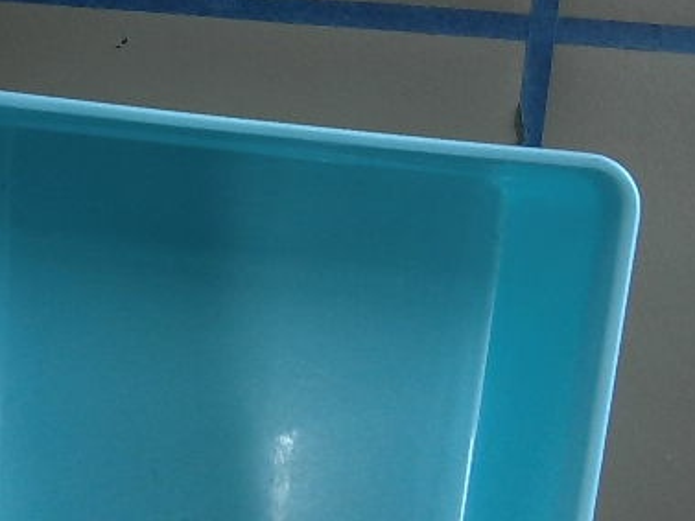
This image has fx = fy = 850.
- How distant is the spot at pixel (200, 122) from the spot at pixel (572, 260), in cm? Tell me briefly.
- Best guess: 13 centimetres.
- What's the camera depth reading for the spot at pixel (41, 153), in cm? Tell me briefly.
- 33 centimetres.
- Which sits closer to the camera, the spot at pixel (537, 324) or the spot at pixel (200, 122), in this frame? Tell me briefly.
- The spot at pixel (200, 122) is in front.
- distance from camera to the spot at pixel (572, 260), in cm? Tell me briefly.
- I'd say 28 centimetres.
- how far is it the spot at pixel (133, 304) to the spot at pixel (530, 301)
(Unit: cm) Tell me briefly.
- I get 15 centimetres.
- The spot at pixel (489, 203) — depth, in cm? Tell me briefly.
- 34 centimetres, roughly.
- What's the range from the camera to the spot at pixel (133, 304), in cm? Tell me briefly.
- Estimated at 34 centimetres.
